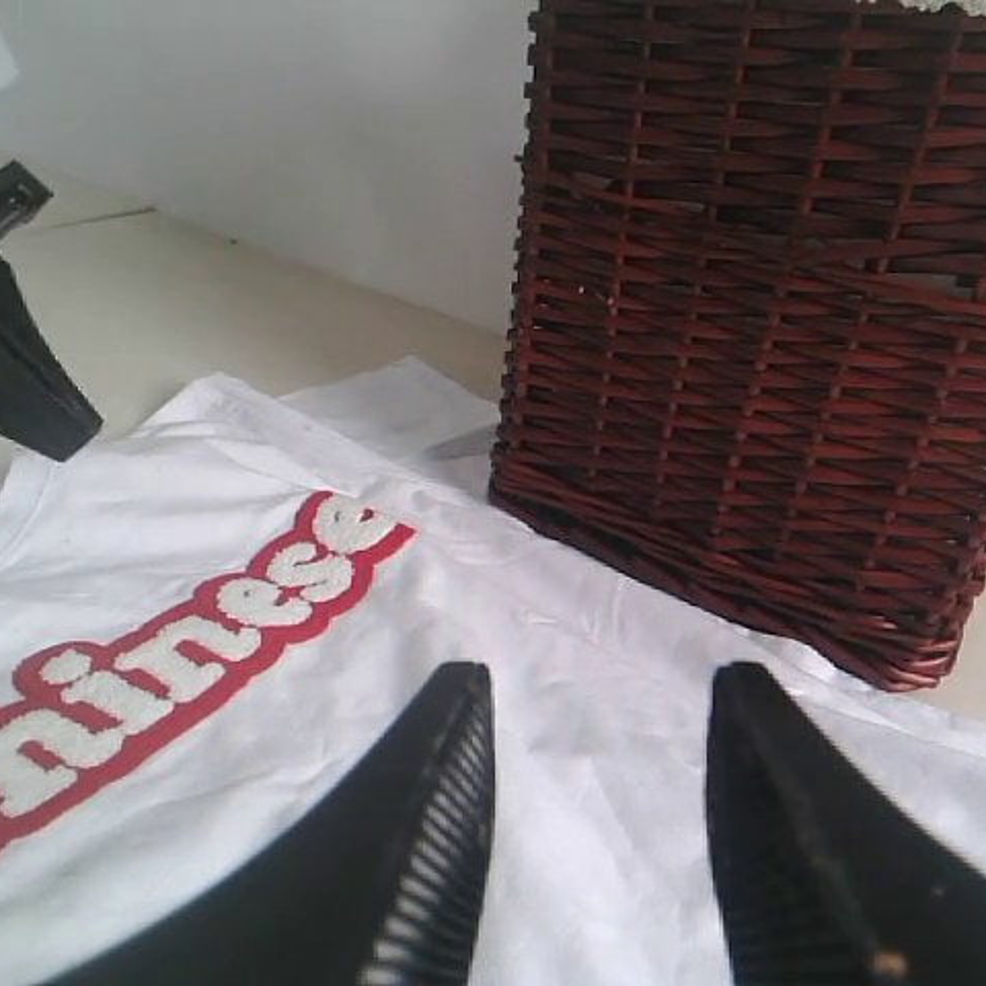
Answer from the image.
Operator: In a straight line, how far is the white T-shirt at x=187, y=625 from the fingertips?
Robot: 366 mm
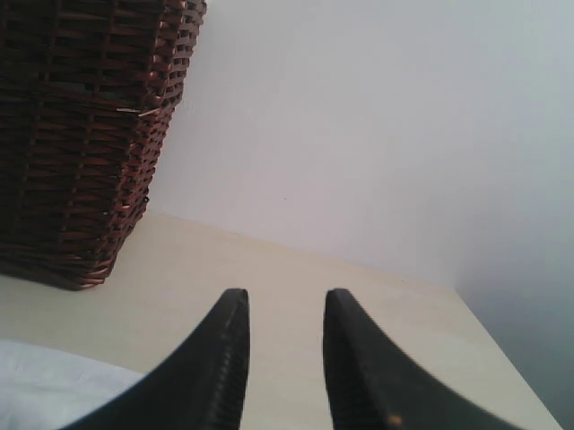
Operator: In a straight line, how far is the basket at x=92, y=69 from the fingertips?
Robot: 344 mm
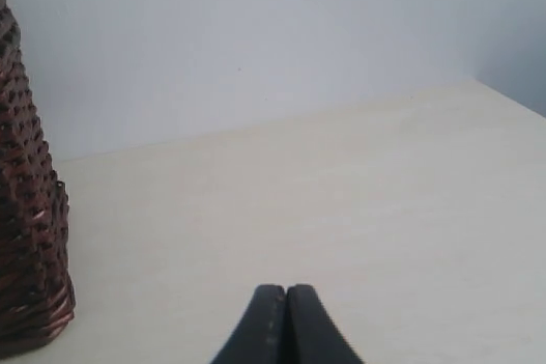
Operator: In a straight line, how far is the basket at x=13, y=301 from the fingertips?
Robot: 297 mm
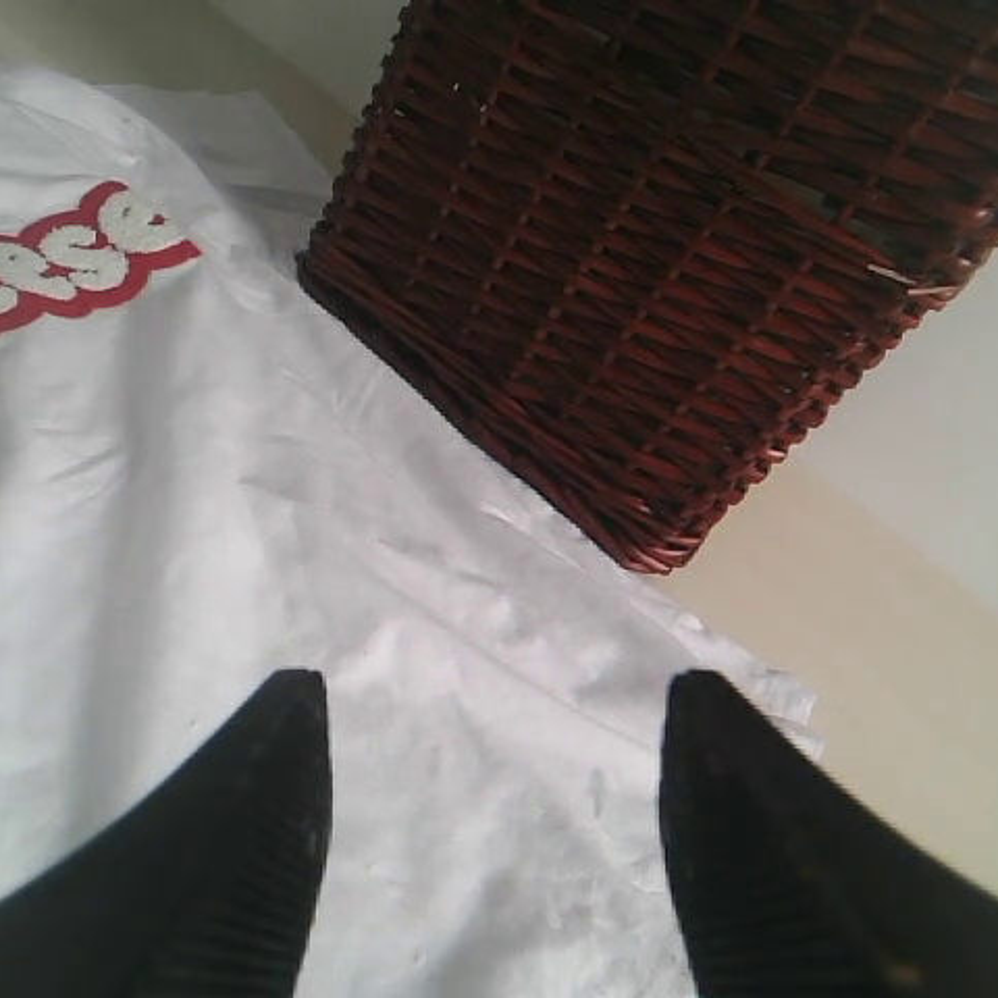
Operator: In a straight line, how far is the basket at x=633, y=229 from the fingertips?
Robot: 371 mm
